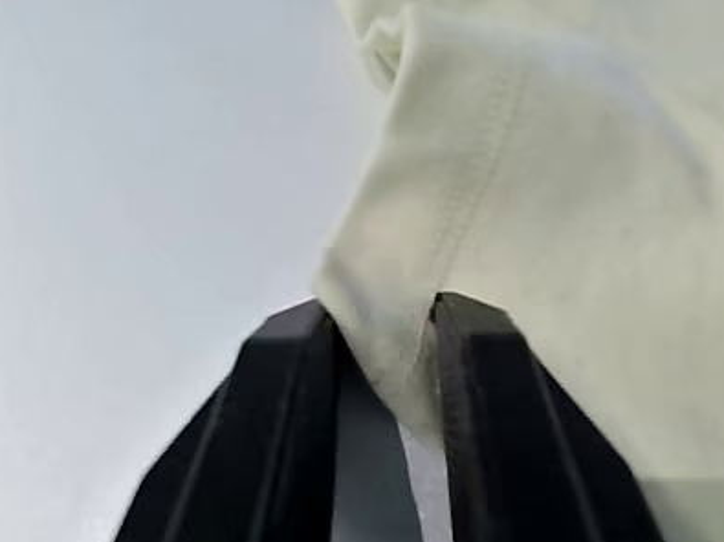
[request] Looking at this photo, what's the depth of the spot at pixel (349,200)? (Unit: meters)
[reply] 0.107 m
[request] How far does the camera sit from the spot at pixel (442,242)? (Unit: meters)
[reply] 0.103 m
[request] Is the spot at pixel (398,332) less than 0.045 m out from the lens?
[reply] no
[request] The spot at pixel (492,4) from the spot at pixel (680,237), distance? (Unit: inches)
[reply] 2.9 in
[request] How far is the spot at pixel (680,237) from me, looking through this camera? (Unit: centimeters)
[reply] 10.1 cm
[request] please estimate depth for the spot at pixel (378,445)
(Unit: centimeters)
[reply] 8.8 cm
